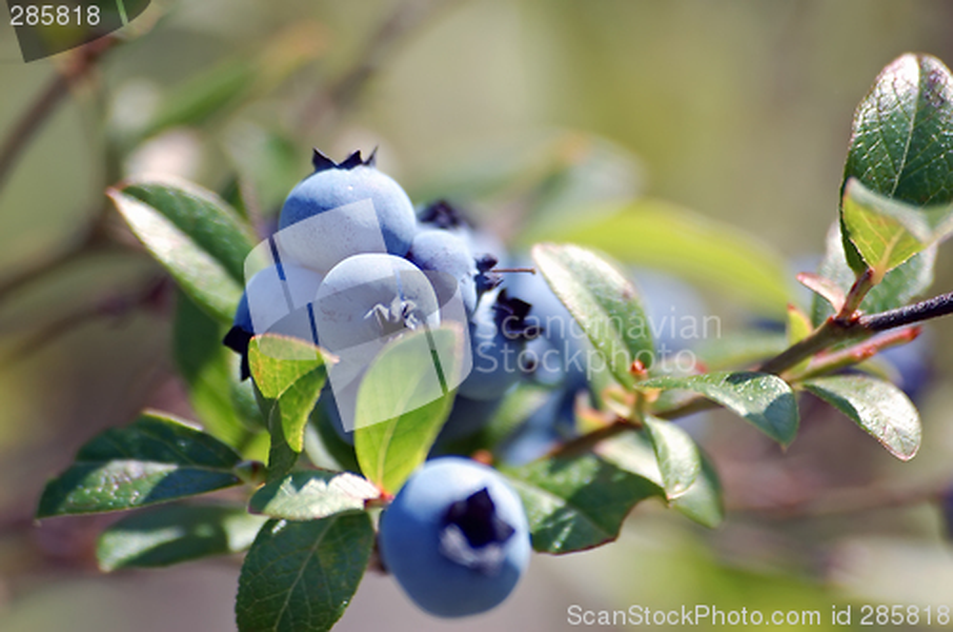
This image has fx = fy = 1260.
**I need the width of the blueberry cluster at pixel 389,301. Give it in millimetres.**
20 mm

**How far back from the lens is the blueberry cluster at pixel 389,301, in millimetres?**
76 mm

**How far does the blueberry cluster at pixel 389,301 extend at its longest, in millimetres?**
30 mm

